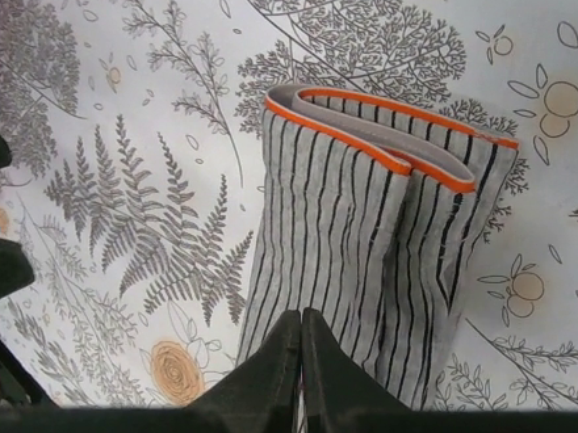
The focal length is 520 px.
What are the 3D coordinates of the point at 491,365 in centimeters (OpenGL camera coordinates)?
(7.3, -5.3, -17.9)

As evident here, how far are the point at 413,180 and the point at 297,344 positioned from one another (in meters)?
0.067

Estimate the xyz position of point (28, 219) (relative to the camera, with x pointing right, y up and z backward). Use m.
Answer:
(-0.167, -0.002, -0.335)

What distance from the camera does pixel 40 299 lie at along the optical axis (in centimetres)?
34.7

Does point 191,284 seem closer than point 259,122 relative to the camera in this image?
No

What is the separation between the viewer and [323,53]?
0.195m

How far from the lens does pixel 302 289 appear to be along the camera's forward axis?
0.647 ft

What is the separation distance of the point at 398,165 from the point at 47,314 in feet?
0.949

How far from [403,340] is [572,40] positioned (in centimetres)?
10.8

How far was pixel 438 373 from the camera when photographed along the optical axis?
0.614ft

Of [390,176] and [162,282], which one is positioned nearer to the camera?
[390,176]

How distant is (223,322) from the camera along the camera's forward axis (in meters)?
0.252

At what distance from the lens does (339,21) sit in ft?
0.622

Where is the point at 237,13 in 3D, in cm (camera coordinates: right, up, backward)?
(-2.1, 8.1, -21.4)

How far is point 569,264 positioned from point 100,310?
0.838 feet

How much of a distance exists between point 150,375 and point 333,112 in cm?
20.2

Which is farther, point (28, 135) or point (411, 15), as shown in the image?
point (28, 135)

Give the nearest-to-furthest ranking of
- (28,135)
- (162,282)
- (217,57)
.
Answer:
(217,57) → (162,282) → (28,135)

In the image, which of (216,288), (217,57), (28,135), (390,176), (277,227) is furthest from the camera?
(28,135)

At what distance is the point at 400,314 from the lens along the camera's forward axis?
0.582ft

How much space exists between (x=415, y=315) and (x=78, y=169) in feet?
0.688

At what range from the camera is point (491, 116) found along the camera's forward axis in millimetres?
165

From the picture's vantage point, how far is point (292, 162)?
0.177 metres
